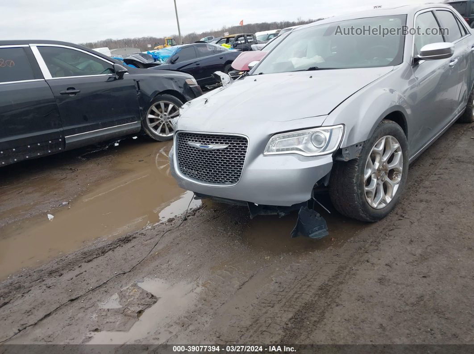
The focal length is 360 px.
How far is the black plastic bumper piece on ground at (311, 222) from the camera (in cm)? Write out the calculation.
Opposite edges: (291, 232), (328, 232)
True size: about 27.0 cm
Apparent size = 328 - 291 = 37 px
Distance = focal length * true size / apparent size = 360 * 27.0 / 37 = 262.7 cm
